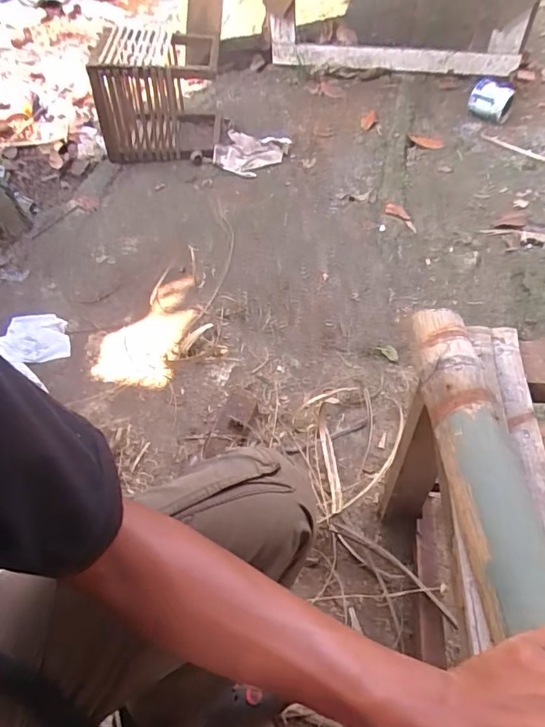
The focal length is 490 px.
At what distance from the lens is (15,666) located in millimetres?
406

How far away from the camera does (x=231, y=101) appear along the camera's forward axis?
1930 millimetres

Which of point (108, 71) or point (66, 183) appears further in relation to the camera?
point (66, 183)

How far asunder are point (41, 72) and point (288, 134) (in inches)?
44.50

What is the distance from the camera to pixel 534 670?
0.29 meters

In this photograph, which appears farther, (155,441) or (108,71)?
(108,71)

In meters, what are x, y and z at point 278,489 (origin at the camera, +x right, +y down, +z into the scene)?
(0.005, 0.108, 0.420)

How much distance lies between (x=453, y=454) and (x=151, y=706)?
19.18 inches

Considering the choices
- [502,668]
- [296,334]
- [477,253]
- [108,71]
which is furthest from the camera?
[108,71]

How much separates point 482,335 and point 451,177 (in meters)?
1.16

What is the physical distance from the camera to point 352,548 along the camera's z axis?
800mm

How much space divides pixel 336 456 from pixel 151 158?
3.948 ft

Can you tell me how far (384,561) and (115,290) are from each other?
924mm

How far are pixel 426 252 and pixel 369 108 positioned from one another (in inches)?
28.48

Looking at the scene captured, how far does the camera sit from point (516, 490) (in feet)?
1.27

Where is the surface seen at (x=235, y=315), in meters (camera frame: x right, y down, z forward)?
(-0.088, -0.114, 1.173)

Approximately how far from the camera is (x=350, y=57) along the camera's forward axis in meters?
1.93

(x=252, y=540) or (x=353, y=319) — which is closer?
(x=252, y=540)

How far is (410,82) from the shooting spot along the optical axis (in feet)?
6.57

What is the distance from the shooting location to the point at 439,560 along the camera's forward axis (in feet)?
2.63

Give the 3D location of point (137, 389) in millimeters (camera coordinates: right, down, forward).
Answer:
(-286, 54, 1037)

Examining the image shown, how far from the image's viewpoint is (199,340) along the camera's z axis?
1.09 meters

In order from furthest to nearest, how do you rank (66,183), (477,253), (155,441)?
(66,183)
(477,253)
(155,441)
